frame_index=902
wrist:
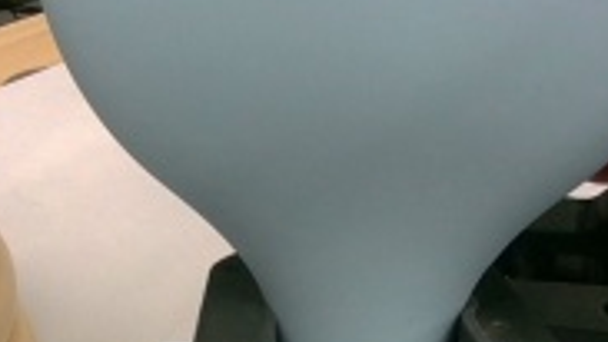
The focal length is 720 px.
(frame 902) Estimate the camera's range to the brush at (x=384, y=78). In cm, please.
7.1cm
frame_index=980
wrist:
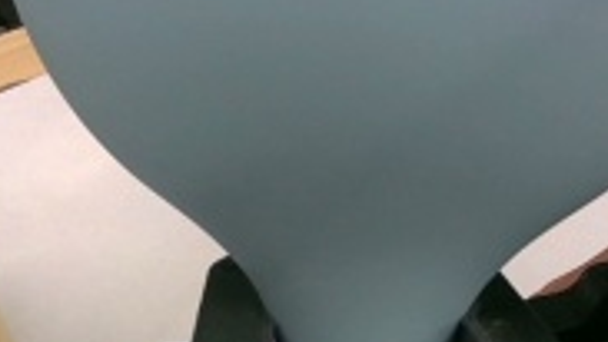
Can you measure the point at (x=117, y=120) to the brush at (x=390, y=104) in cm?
2.8cm
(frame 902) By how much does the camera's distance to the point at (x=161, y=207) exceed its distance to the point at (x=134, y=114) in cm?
25.2cm
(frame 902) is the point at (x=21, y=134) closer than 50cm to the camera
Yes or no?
yes
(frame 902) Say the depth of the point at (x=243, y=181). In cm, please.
7.8cm
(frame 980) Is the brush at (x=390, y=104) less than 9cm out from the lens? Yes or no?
yes
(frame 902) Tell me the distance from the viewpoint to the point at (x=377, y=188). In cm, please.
7.7cm
